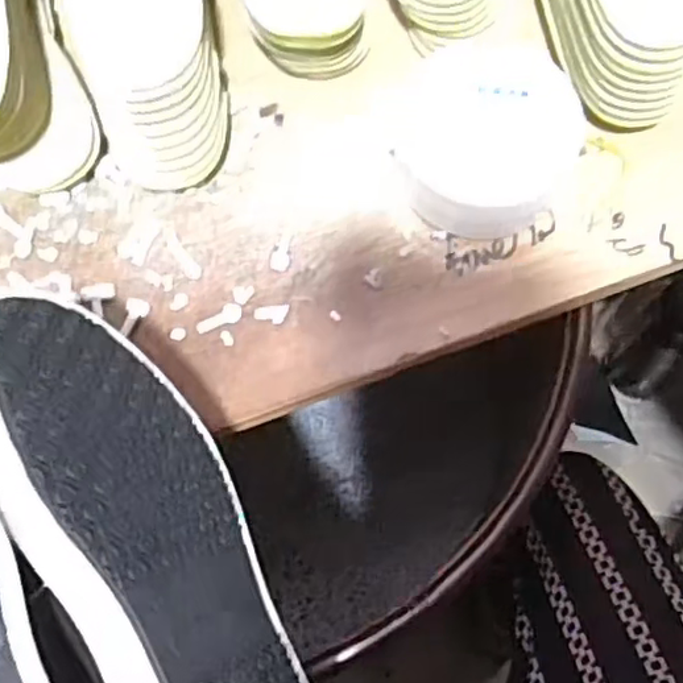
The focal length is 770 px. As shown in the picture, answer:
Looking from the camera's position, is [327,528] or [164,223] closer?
[164,223]

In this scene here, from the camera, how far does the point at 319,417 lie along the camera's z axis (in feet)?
2.98

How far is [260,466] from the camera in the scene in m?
0.87

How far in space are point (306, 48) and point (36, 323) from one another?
22.4 centimetres

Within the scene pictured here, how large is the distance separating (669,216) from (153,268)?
30.7 cm

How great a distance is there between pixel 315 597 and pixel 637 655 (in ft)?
1.30

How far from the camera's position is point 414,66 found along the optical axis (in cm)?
48.4

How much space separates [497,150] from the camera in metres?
0.46

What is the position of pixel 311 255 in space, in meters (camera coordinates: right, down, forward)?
(-0.017, -0.050, 0.451)

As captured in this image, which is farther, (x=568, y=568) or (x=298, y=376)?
(x=568, y=568)

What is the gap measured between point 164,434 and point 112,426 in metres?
0.02

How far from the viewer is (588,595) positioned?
0.48m

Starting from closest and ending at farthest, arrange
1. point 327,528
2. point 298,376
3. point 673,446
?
point 298,376 → point 327,528 → point 673,446

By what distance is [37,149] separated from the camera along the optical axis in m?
0.47

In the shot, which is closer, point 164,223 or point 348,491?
point 164,223

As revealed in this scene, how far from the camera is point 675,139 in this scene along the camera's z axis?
17.95 inches

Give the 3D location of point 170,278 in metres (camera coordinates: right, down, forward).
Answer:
(-0.098, -0.036, 0.450)

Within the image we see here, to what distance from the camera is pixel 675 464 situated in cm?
103.3

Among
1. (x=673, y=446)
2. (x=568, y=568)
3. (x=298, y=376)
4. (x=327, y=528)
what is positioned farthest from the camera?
(x=673, y=446)

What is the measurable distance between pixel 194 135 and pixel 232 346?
0.12 metres

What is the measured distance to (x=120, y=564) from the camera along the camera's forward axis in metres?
0.27

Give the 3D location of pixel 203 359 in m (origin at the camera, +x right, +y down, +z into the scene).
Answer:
(-0.076, 0.010, 0.436)

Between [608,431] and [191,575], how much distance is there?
33.88 inches
